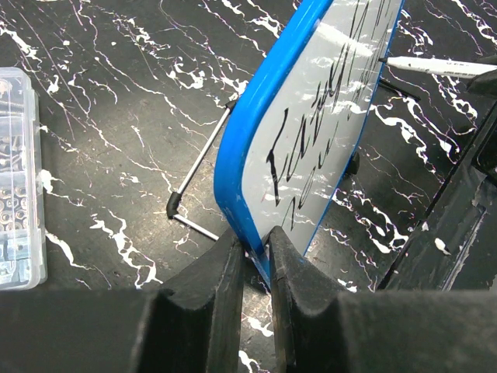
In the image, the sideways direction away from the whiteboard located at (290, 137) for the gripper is left.
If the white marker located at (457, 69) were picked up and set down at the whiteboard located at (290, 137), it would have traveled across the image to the left.
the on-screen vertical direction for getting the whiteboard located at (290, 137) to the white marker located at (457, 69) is up
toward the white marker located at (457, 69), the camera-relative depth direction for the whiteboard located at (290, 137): farther
